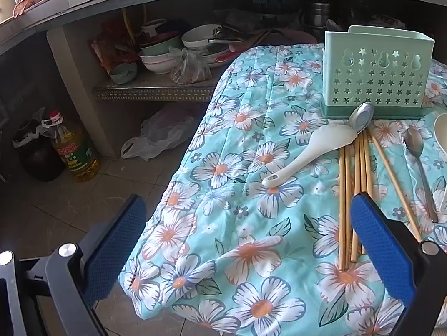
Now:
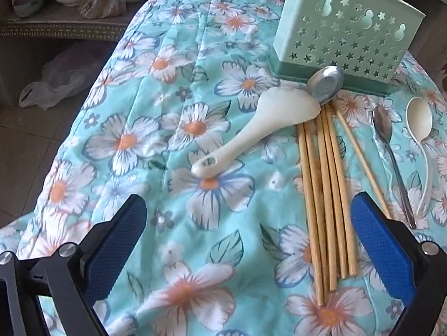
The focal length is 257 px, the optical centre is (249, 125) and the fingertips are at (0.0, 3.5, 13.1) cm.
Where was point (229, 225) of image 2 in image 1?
[284, 215]
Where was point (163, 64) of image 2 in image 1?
[243, 117]
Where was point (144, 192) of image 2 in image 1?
[229, 195]
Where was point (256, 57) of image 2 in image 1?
[311, 104]
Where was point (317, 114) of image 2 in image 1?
[352, 140]
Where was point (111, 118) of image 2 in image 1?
[209, 155]
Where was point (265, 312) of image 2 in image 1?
[300, 268]
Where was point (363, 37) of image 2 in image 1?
[386, 75]
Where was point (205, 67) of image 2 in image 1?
[272, 117]
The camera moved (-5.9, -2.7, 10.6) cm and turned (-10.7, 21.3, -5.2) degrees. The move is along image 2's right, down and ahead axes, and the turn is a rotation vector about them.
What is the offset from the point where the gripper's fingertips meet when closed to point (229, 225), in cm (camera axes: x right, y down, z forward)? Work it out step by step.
Same point in image 1: (284, 215)
Lens distortion: small
Corrected for the turn = (284, 215) rotated by (10.7, -21.3, 5.2) degrees = (181, 163)
Disparity in y = 163 − 225 = -62 px
Pixels from centre = 163 − 125 = 38 px
Depth = (focal length × move down − pixels from centre × move ahead) / disparity = (257 × (-2.7) − 38 × 10.6) / (-62) = (-693.9 − 402.8) / (-62) = -1096.7 / (-62) = 17.7 cm
Right of the camera ≈ -1.5 cm
Down from the camera ≈ 7.3 cm
From the fingertips = (right, down, depth) − fingertips = (-1.5, 7.3, 17.7) − (0.0, 3.5, 13.1) = (-1.5, 3.8, 4.6) cm
Between the fingers? no
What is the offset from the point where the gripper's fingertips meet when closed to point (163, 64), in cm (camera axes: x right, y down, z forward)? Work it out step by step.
Same point in image 1: (243, 117)
Lens distortion: too large to triangulate
Depth by eye ≈ 26.7 cm
Right of the camera ≈ -9.5 cm
Down from the camera ≈ -6.8 cm
From the fingertips = (right, down, depth) − fingertips = (-9.5, -6.8, 26.7) − (0.0, 3.5, 13.1) = (-9.5, -10.3, 13.6) cm
Between the fingers? no
